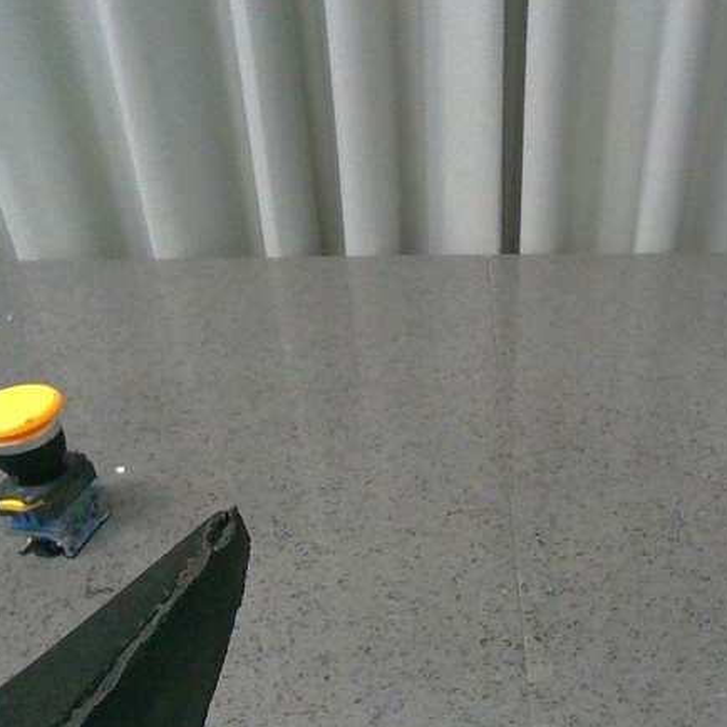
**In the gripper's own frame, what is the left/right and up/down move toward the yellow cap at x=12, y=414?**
left by 19.1 cm, down by 8.4 cm

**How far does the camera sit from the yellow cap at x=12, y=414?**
28.0 cm

